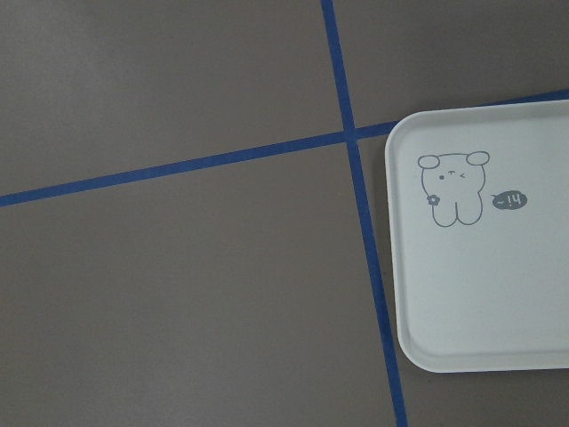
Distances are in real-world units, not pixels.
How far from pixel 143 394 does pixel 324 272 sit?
0.205 meters

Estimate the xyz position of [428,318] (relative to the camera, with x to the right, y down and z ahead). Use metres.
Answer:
(0.125, 0.089, 0.359)

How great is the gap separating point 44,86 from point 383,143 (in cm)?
32.3

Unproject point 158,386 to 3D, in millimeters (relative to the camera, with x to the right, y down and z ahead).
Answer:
(-117, 159, 384)

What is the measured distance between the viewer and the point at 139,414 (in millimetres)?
386

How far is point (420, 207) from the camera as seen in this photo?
0.359m

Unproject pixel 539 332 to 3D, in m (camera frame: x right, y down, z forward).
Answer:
(0.217, 0.099, 0.351)

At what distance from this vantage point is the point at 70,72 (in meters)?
0.390

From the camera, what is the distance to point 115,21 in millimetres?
385

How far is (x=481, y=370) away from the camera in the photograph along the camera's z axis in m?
0.347

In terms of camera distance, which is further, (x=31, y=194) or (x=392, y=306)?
(x=31, y=194)

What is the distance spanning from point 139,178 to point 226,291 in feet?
0.435

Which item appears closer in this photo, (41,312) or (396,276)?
(396,276)

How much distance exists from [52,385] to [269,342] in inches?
8.45

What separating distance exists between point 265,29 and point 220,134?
10.2cm

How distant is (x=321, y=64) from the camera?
36.8cm

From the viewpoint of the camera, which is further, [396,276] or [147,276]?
[147,276]

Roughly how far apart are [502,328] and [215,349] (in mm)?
253

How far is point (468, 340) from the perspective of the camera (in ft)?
1.169

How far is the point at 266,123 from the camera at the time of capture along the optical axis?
37.3cm

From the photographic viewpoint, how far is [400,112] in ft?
1.187
